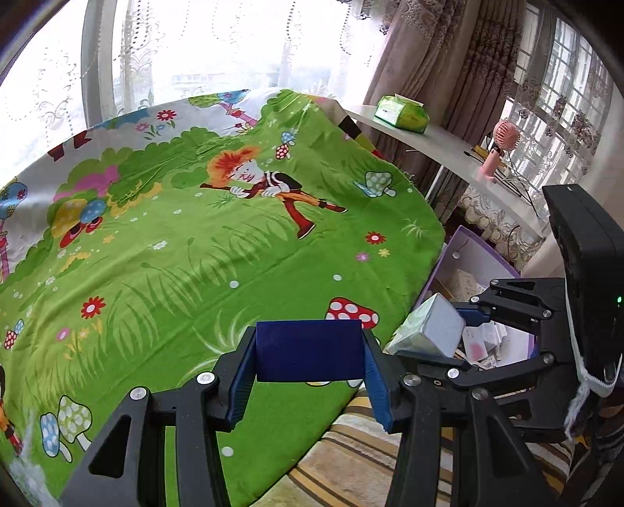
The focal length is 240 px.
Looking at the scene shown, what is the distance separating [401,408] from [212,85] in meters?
0.687

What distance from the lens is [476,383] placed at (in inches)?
3.55

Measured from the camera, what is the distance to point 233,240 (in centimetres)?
30.6

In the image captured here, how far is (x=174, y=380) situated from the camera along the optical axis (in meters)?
0.182

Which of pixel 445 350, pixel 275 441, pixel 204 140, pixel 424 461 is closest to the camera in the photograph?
pixel 424 461

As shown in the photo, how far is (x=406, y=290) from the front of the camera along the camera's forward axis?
0.293 m

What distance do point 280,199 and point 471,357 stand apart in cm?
42.7

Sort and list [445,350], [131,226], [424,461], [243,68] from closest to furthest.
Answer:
[424,461] < [445,350] < [131,226] < [243,68]

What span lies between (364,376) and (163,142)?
518 mm

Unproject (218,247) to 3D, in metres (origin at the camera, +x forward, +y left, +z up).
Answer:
(0.291, 0.114, 0.028)

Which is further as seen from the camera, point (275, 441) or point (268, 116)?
point (268, 116)

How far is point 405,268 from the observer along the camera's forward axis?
319 millimetres

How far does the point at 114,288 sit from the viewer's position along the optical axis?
0.225 metres

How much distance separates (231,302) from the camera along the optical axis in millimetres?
248

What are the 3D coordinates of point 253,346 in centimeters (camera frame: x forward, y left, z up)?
(10.0, 2.4, -3.4)

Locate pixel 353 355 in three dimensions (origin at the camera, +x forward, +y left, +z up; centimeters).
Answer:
(10.1, -2.0, -3.8)

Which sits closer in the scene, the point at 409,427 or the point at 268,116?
the point at 409,427

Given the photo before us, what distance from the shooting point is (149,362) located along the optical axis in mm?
186

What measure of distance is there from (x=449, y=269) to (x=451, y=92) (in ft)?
3.763

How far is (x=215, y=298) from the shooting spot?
0.246 meters

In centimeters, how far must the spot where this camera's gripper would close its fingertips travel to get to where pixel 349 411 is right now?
11.1

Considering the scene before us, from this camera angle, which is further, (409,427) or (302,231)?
(302,231)

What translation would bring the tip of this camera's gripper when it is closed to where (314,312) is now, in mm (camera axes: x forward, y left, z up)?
(128, -8, -11)

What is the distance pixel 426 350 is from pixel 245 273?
8.27 inches

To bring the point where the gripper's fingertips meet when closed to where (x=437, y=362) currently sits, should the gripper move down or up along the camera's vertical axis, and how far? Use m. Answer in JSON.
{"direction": "down", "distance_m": 0.021}

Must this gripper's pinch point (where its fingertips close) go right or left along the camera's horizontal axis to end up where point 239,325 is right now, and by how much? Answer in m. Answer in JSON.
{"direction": "left", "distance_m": 0.069}

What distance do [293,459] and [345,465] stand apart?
55mm
